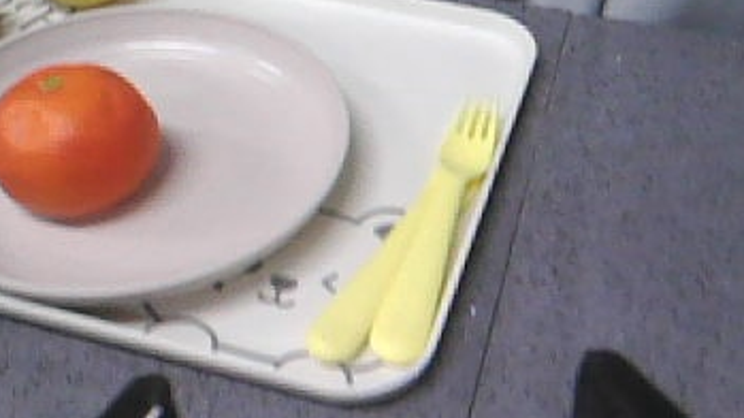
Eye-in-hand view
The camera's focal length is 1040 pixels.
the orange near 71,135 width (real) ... 2.7 inches
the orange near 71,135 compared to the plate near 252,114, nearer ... The orange
